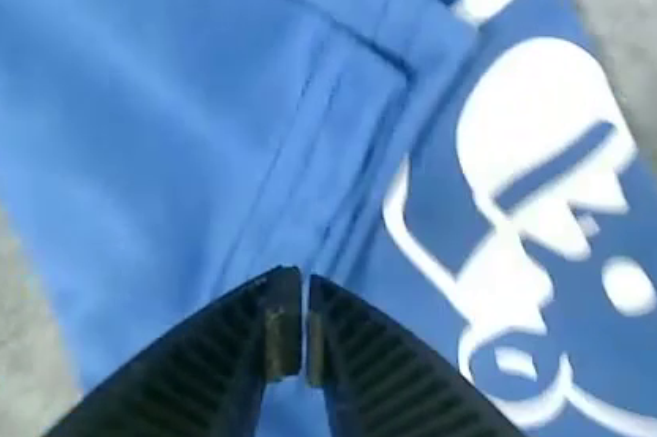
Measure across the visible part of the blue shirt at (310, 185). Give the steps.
Real span ≈ 14.1 cm
Edges: (59, 316), (592, 40)
Span in the image = √((592 - 59)² + (316 - 40)²) = 600 px
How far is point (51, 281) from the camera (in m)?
0.174
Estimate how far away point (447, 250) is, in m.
0.159
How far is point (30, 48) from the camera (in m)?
0.151
